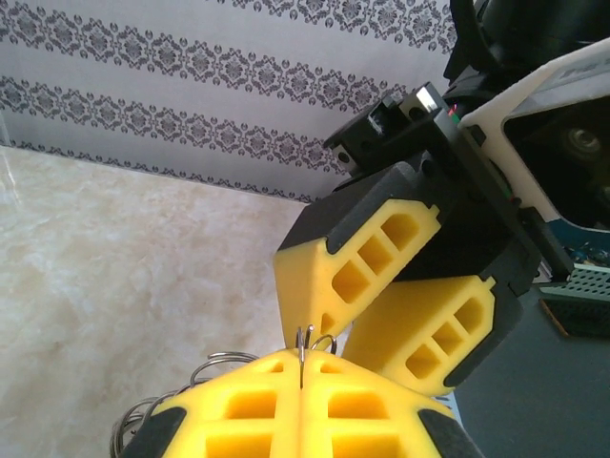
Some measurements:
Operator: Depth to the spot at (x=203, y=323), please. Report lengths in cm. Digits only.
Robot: 49.2
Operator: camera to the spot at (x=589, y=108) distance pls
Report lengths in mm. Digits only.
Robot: 88
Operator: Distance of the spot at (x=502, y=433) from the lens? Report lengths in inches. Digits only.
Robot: 17.7
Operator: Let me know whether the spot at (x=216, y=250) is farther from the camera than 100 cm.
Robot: No.
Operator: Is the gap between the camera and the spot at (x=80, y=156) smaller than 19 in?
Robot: No.
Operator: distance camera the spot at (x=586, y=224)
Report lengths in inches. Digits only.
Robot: 4.5
